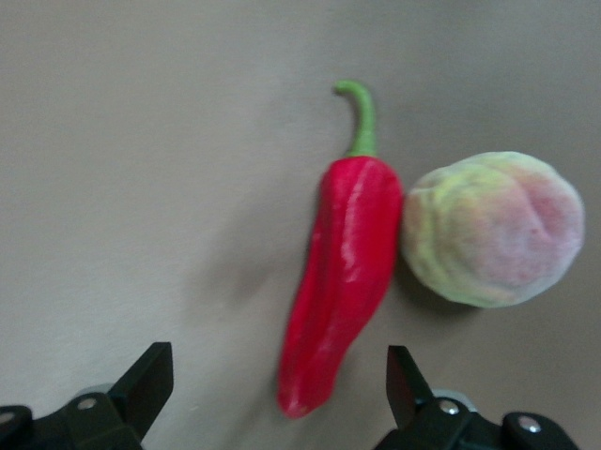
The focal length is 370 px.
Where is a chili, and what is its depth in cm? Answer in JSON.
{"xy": [343, 272], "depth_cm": 16.2}
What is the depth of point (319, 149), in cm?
20.0
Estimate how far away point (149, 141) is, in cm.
19.2
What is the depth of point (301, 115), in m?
0.20
